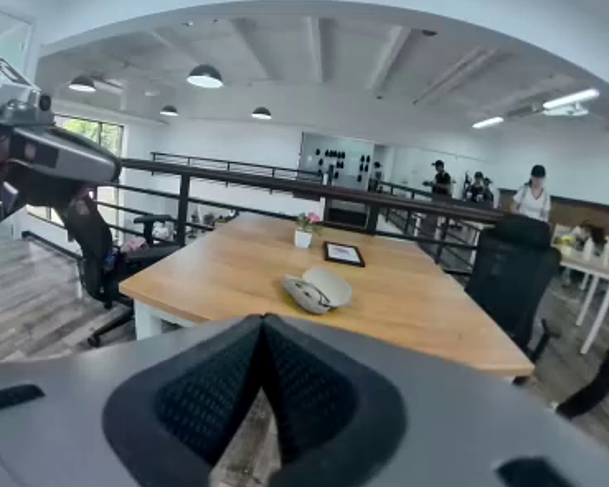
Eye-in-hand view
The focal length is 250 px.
Question: What's the depth to the spot at (431, 106)?
(1) 39.0 ft
(2) 19.1 ft
Answer: (2)

Question: depth from camera for the spot at (281, 114)
(1) 31.8 ft
(2) 20.2 ft
(3) 12.8 ft
Answer: (2)

Question: Which is nearer to us in this shot, the spot at (116, 132) or the spot at (50, 86)?
(1) the spot at (50, 86)
(2) the spot at (116, 132)
Answer: (1)

Question: Nearer to camera: the spot at (382, 81), or the spot at (301, 40)?
(1) the spot at (382, 81)
(2) the spot at (301, 40)
Answer: (2)

Question: distance camera the spot at (48, 330)
(1) 1.7 ft
(2) 0.9 ft
(3) 7.0 ft
(4) 3.5 ft
Answer: (4)

Question: Next, the distance between the spot at (50, 86) and the spot at (301, 40).
(1) 17.8 ft
(2) 8.4 ft
(3) 1.9 ft
(4) 4.0 ft
Answer: (1)

Question: Can you measure the spot at (116, 132) to the spot at (281, 114)?
(1) 7.7 ft
(2) 15.1 ft
Answer: (2)

